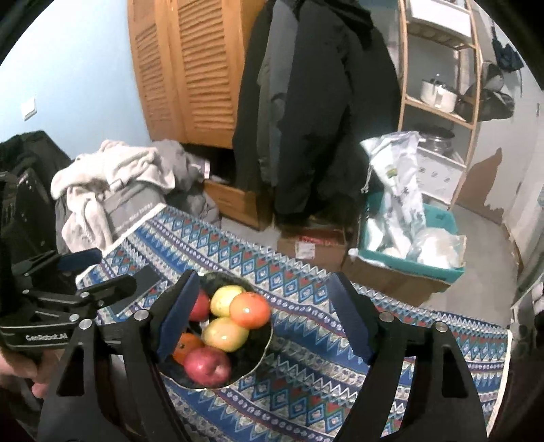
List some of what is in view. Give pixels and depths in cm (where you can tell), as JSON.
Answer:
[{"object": "orange-red fruit", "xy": [250, 309], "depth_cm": 30.3}, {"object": "teal crate", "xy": [408, 258], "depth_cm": 48.4}, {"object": "blue patterned tablecloth", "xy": [306, 356], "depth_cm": 29.3}, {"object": "dark glass bowl", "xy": [246, 362]}, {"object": "cardboard box", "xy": [313, 245], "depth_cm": 77.4}]

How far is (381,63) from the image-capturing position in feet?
1.644

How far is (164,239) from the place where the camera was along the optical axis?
0.537 metres

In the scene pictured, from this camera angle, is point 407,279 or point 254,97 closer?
point 407,279

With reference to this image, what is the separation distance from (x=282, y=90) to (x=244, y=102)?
0.148 meters

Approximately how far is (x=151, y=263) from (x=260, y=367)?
383 millimetres

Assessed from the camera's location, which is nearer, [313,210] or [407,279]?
[407,279]

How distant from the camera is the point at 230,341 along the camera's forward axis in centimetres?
29.3

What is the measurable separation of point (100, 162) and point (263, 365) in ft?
2.411

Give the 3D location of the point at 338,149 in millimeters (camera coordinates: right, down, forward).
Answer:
(229, -214, 585)

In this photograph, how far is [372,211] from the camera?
1.929ft

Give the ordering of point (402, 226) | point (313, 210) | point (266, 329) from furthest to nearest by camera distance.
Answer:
point (313, 210) > point (402, 226) > point (266, 329)

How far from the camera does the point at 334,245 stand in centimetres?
75.6

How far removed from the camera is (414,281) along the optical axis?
0.467m

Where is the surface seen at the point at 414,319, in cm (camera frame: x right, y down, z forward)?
(29.8, 19.5, 30.0)

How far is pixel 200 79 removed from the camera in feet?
2.173

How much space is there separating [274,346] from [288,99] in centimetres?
56.0

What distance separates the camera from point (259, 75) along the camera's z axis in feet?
1.655
